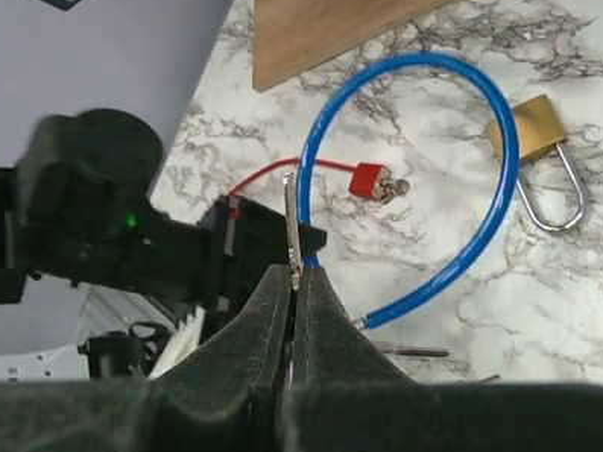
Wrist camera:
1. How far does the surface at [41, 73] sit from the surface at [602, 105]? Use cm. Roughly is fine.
Straight line: 65 cm.
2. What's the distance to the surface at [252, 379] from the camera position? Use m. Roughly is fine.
0.08 m.
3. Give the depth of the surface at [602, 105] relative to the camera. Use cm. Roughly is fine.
Around 46 cm.
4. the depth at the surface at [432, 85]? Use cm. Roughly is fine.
The camera is 57 cm from the surface at [432, 85].
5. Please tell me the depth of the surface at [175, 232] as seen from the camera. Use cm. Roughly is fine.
Close to 41 cm.
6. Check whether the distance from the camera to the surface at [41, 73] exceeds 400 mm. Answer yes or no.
yes
